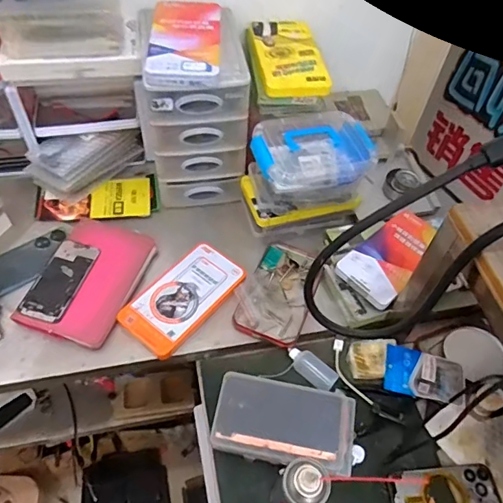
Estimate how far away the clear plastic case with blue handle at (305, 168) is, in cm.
74.2
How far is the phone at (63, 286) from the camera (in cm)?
71.5
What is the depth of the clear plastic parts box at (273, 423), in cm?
63.2
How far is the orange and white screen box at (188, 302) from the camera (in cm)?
71.9
